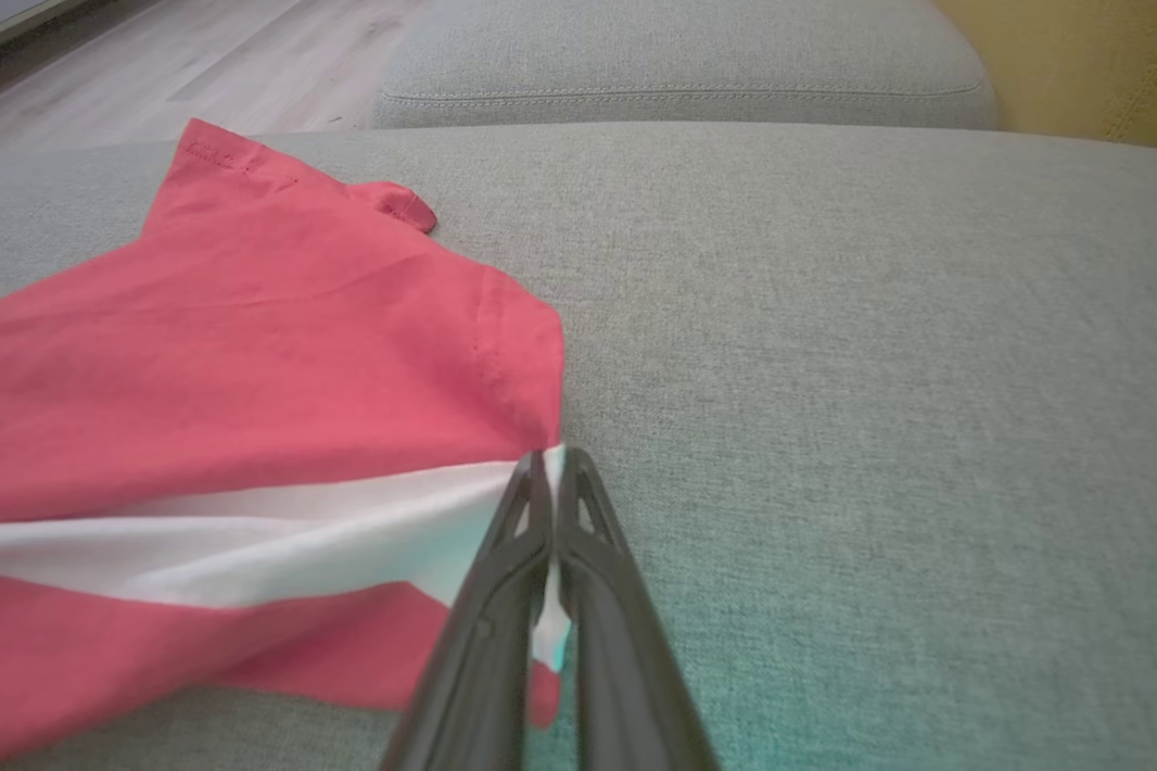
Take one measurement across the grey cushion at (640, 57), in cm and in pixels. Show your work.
Actual size ≈ 49.9 cm
Opposite edges: (394, 57), (977, 58)
Size in pixels = √((977 - 394)² + (58 - 57)²) = 583 px
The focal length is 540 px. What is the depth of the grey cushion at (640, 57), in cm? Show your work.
Depth = focal length × actual size / size in pixels = 540 × 49.9 / 583 = 46.2 cm
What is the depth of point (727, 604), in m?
0.127
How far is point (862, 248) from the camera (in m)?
0.204
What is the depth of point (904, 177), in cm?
24.3
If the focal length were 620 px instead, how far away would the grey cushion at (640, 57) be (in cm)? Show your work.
Depth = focal length × actual size / size in pixels = 620 × 49.9 / 583 = 53.1 cm
